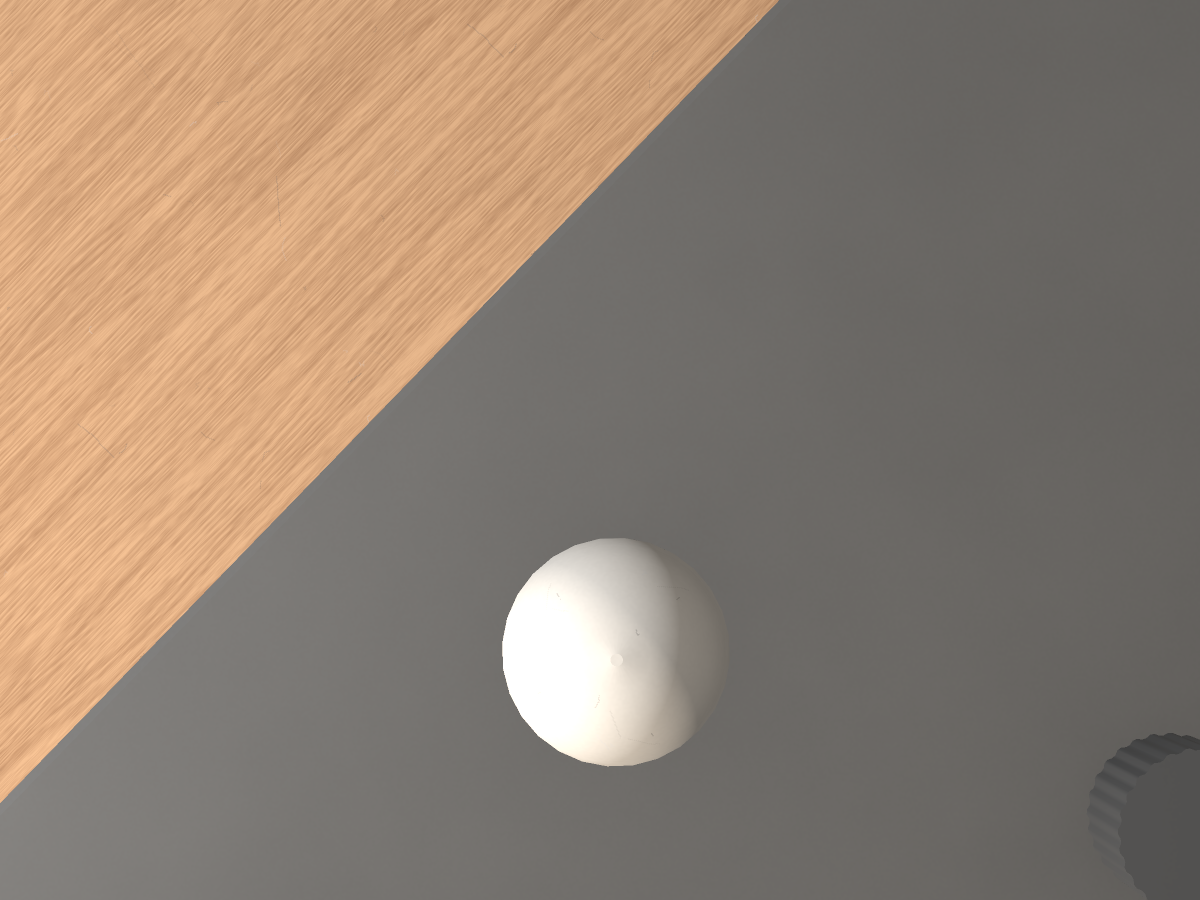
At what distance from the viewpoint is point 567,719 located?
0.35 meters

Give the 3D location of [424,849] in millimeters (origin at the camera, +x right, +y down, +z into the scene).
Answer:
(-35, 79, 388)

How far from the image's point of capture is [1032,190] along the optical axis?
391 millimetres

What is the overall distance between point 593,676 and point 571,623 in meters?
0.01

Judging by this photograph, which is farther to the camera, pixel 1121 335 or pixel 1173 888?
pixel 1121 335

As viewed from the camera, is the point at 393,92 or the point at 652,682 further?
the point at 393,92

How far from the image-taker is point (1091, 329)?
1.281ft

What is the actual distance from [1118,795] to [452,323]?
0.84 m

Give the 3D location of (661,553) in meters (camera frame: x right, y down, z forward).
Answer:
(0.011, 0.019, 0.362)

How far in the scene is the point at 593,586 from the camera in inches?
13.83

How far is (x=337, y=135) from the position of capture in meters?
1.18

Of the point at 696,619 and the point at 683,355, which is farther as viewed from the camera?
the point at 683,355

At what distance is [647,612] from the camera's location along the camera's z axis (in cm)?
34.9

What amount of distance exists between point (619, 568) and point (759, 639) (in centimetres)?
4.8

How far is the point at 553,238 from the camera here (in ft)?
1.29

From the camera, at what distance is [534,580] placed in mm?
361

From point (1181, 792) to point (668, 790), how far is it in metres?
0.10
